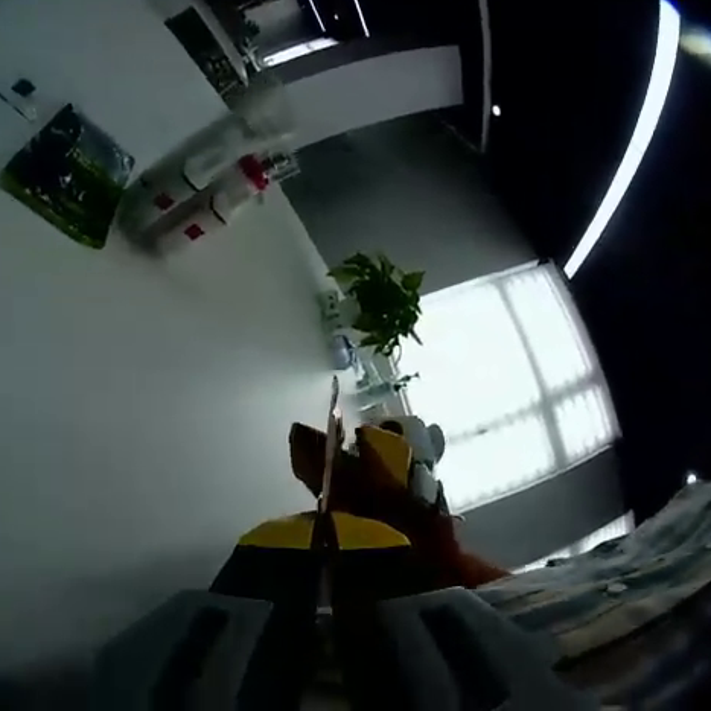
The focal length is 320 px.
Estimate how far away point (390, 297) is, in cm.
106.2
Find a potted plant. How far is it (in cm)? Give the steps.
Location: (382, 306)
Edges: (342, 302), (418, 307)
Apparent span = √((418 − 342)² + (307 − 302)²) = 76 px
Actual span ≈ 27.2 cm
Distance = focal length × actual span / apparent span = 320 × 27.2 / 76 = 114.5 cm
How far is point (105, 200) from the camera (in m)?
0.21
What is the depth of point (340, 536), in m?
0.09
